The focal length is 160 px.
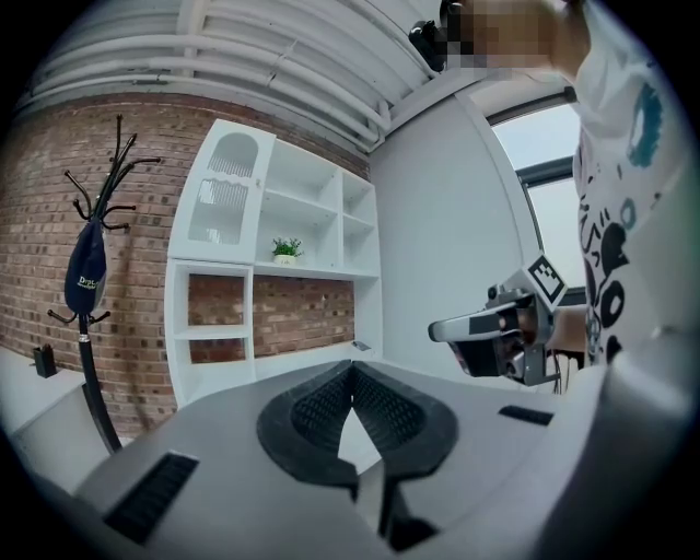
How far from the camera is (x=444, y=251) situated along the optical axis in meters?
1.003

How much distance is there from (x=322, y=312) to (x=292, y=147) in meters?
0.994

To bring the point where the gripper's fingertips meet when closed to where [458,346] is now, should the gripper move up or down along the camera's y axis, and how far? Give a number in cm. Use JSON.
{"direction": "down", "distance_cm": 3.6}

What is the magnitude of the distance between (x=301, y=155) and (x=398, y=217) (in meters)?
0.872

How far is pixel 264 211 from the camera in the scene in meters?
0.778

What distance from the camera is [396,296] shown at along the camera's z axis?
4.201 ft

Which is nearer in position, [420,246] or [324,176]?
[324,176]

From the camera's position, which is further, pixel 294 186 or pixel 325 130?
pixel 325 130

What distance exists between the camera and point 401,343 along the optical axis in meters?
1.201

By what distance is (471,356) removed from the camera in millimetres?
180

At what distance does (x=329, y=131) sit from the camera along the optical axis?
1.284m

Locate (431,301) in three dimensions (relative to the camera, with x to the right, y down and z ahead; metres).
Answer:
(0.557, 0.159, 1.054)

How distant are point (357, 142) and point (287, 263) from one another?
135.3 cm

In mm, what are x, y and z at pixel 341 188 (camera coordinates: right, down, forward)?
(-47, -525, 897)

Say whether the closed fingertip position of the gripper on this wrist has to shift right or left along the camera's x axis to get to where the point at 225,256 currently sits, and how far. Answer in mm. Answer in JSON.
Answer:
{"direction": "left", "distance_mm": 434}

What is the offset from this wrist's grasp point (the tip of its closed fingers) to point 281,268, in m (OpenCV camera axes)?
(-0.292, -0.093, 0.548)

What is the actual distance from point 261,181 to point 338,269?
53.1 cm

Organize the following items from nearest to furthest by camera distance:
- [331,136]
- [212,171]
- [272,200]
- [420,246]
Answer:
[212,171] < [272,200] < [420,246] < [331,136]

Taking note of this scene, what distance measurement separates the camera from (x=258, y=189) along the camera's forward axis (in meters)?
0.573

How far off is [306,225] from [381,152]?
1.266m

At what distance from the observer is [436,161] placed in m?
1.032

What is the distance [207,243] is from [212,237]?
3.1 cm

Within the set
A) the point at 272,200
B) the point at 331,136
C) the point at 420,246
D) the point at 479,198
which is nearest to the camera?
the point at 272,200

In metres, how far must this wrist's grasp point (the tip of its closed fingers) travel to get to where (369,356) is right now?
0.969

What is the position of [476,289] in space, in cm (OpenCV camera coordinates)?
(74.9, 6.7, 83.9)

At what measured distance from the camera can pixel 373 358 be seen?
0.967m

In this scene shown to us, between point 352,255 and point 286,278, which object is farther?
point 352,255
